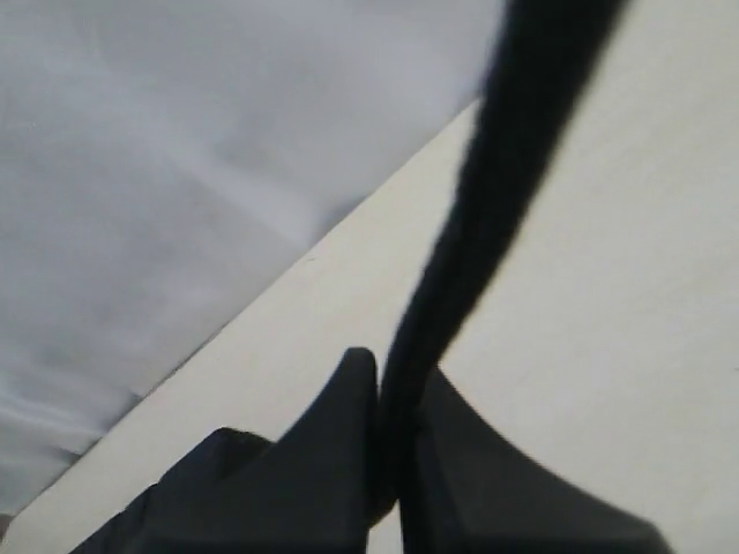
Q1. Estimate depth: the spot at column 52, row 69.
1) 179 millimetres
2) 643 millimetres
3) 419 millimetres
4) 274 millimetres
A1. 3

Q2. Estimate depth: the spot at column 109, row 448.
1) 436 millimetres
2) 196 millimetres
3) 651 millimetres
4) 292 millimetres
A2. 3

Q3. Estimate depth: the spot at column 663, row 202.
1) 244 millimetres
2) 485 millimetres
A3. 1

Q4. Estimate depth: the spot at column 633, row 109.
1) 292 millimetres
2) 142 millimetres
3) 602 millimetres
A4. 1

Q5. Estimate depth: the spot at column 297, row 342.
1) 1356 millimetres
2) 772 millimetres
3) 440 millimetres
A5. 3

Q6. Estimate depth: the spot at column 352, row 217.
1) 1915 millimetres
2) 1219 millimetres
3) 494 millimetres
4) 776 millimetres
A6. 3

